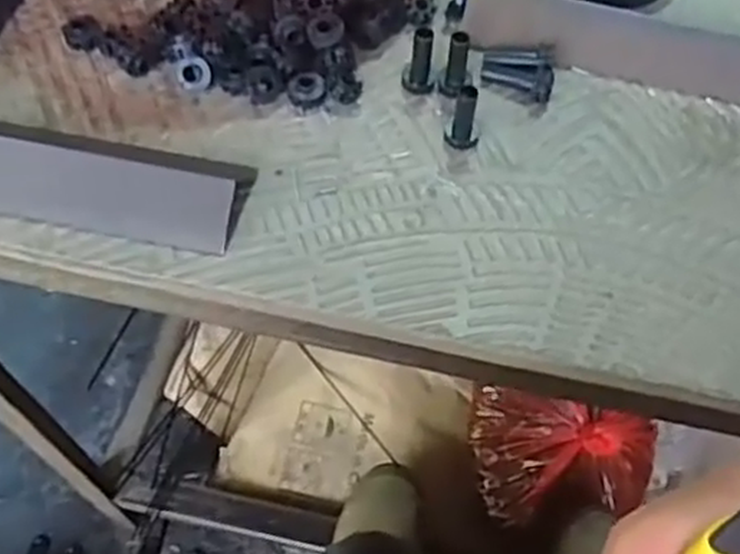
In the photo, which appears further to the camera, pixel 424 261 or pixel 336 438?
pixel 336 438

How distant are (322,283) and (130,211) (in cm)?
9.5

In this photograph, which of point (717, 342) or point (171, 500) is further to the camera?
point (171, 500)

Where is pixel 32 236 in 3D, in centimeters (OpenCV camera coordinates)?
(-15.3, -1.9, 39.0)

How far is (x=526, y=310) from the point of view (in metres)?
0.376

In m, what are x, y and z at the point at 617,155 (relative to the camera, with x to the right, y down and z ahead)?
(0.128, -0.063, 0.422)

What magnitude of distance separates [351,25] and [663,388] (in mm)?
246

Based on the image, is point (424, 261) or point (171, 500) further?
point (171, 500)

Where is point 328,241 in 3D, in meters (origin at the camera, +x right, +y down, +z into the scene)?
(-0.019, -0.017, 0.391)

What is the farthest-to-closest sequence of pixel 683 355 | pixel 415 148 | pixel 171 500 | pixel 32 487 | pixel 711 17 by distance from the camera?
pixel 32 487 > pixel 171 500 > pixel 711 17 > pixel 415 148 > pixel 683 355

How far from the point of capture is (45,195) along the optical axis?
395 mm

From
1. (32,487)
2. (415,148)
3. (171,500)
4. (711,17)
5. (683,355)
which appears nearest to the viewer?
(683,355)

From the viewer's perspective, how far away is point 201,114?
428 millimetres

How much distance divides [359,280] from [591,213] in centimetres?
12.0

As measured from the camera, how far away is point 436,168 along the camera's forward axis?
41.4 cm

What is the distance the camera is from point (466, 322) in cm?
37.2

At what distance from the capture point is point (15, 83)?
17.23 inches

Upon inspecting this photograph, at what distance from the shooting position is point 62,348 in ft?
4.132

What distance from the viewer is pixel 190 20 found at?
16.96 inches

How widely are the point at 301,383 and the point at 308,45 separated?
707 millimetres

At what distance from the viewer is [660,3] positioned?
482mm
